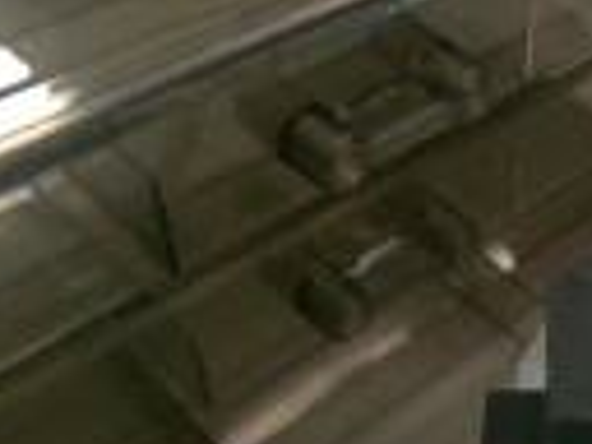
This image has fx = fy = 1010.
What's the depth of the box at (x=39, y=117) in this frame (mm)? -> About 129 mm from the camera.
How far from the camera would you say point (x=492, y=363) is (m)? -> Maybe 0.222 m.
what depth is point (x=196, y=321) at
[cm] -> Estimated at 16.1 cm.
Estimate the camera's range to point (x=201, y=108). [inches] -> 5.5 in from the camera.
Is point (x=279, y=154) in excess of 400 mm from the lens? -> no
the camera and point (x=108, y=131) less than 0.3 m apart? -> yes
